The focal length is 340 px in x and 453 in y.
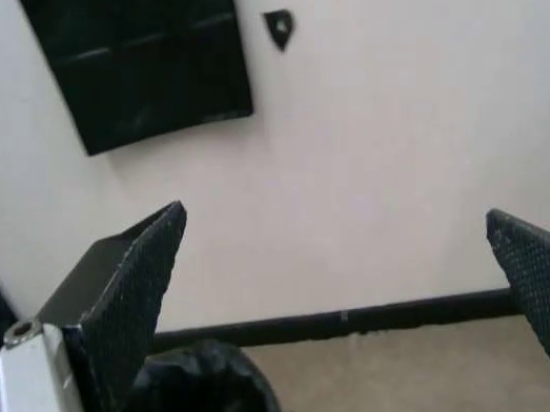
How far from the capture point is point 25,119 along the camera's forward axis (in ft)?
2.11

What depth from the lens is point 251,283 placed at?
727 millimetres

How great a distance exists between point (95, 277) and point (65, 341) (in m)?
0.01

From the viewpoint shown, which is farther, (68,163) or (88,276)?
(68,163)

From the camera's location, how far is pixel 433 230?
615mm

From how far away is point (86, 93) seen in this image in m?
0.57

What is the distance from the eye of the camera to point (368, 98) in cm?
54.2

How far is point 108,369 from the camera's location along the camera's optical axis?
7.8 centimetres

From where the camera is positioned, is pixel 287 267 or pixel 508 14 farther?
pixel 287 267

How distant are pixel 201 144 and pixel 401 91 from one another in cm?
34.7

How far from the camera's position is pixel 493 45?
1.590 feet

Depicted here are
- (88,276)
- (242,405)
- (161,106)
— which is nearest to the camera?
(88,276)

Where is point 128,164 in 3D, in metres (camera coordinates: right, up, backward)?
(-0.273, 0.059, -0.654)

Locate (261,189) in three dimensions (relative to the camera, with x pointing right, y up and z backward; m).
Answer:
(-0.025, 0.023, -0.635)

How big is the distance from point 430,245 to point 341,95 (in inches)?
10.98

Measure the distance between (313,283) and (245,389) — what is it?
33.6 cm

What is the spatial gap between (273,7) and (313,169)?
210 mm

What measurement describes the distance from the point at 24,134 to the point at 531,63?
34.25 inches

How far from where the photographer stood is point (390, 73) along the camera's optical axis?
523 millimetres

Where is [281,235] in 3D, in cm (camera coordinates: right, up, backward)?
(1.3, -4.4, -66.8)

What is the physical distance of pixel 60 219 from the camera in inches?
28.57

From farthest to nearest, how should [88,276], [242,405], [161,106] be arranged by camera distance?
[161,106] > [242,405] > [88,276]
